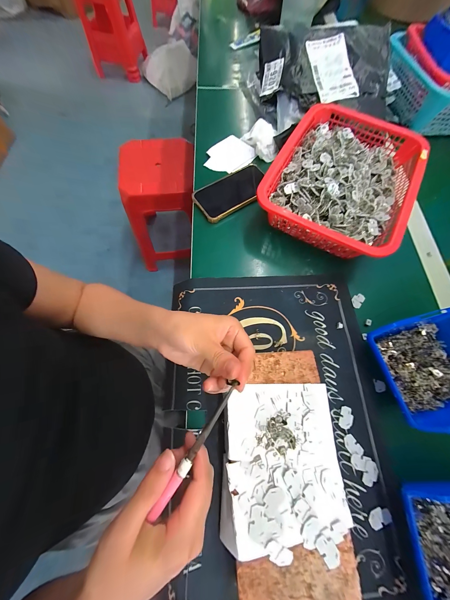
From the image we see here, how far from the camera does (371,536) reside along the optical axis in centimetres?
22.6

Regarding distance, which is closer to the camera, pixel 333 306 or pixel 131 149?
pixel 333 306

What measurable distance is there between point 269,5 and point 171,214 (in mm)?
861

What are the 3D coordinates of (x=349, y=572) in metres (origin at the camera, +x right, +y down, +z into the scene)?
(0.114, 0.250, 0.185)

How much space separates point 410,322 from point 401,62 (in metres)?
0.603

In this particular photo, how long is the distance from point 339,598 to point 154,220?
1.438 m

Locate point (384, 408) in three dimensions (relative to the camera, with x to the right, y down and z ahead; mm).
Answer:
(216, 147, 274)

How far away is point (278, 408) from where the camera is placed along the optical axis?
0.739ft

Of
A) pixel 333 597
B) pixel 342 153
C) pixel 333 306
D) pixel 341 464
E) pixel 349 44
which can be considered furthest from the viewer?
pixel 349 44

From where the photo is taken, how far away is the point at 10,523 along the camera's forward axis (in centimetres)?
23.7

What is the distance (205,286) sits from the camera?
32.6 cm

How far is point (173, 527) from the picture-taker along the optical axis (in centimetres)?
14.9

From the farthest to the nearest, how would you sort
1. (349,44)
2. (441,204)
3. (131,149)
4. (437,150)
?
(131,149), (441,204), (437,150), (349,44)

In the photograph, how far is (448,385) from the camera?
0.260m

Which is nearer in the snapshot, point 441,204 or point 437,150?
point 437,150

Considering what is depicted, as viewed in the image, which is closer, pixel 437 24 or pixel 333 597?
pixel 333 597

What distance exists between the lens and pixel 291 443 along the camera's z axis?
21.2 centimetres

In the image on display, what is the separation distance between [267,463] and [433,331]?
0.971 ft

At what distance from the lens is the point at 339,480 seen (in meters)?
0.205

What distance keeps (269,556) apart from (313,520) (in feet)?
0.164

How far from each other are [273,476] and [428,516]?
181 millimetres

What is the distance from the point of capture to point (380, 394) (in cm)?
27.8

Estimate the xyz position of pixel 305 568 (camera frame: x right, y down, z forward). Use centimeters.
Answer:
(7.4, 24.6, 18.5)
